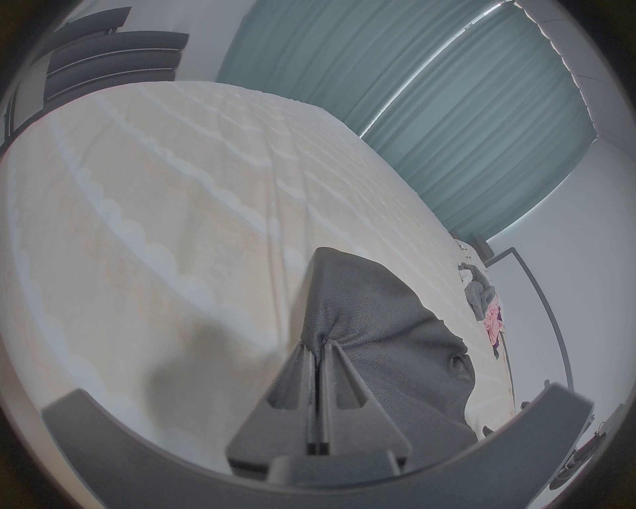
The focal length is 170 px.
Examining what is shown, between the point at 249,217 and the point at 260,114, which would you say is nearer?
the point at 249,217

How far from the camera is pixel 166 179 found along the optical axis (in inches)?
4.09

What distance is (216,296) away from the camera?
9.1 cm

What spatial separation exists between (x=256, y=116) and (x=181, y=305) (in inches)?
13.91

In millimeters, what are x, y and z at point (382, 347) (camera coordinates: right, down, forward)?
(58, 83, 139)

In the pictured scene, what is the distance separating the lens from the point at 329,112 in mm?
1215

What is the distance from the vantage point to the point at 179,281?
0.266 ft

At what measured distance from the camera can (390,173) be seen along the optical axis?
81.4 centimetres

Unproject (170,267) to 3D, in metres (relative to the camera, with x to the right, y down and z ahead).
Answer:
(-0.085, 0.007, 0.081)

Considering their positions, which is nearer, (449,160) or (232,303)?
(232,303)

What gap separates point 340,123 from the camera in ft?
2.977

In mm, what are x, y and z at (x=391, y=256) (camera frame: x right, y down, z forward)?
(117, 3, 260)

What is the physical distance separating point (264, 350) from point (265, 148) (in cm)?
24.1

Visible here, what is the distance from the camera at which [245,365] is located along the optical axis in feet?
0.262

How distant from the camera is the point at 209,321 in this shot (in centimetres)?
8.1

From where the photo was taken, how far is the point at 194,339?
7.2cm

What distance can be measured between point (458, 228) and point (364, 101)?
1.541m

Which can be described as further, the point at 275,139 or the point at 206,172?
the point at 275,139

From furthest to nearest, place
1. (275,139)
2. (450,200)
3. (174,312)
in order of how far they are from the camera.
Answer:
(450,200) > (275,139) > (174,312)

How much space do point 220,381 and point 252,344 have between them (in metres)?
0.027

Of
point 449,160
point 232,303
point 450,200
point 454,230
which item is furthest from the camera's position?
point 454,230

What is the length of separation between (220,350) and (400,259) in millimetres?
282

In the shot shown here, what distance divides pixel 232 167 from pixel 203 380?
0.180 meters
